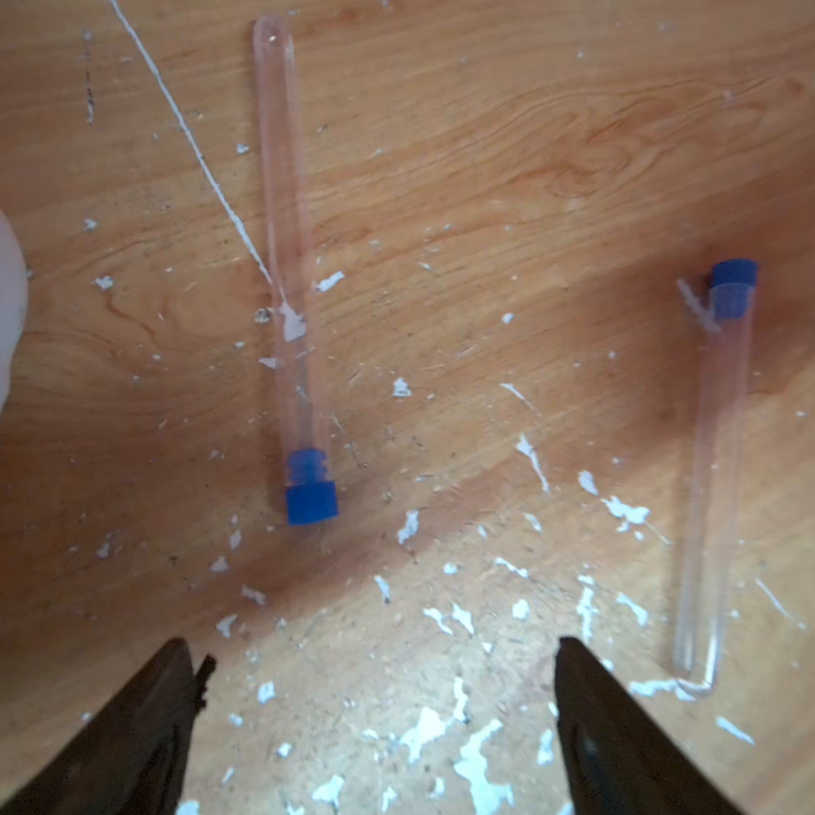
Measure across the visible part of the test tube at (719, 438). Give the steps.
Real size ≈ 16.4 cm
Edge pixels: (695, 694), (737, 259)
Size in pixels = √((737 - 695)² + (694 - 259)²) = 437 px
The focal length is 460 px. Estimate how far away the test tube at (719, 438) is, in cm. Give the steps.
Depth = focal length × real size / size in pixels = 460 × 16.4 / 437 = 17.3 cm
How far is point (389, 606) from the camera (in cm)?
15.4
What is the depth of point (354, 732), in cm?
14.7
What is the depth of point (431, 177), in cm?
17.7
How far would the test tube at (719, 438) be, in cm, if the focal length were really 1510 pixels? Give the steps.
Depth = focal length × real size / size in pixels = 1510 × 16.4 / 437 = 56.7 cm
